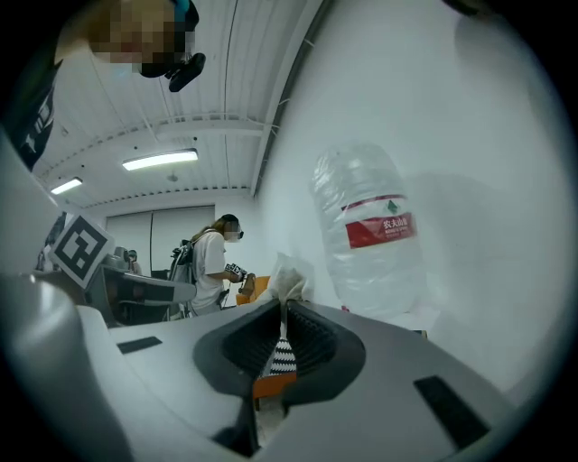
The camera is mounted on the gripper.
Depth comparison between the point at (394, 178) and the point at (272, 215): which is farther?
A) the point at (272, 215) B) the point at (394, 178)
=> A
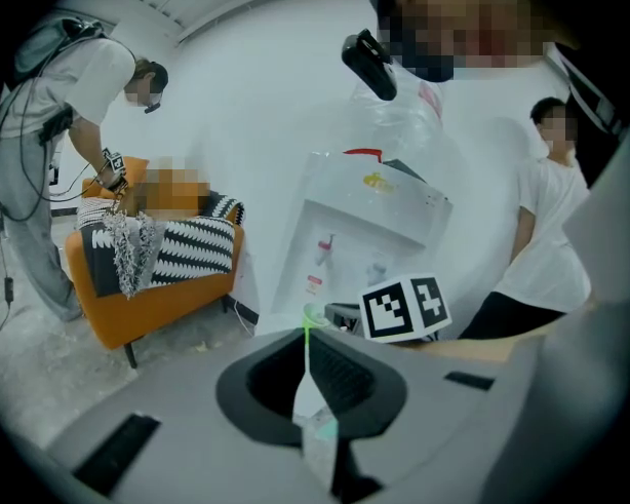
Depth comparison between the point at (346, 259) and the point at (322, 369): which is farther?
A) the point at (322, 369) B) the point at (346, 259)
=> B
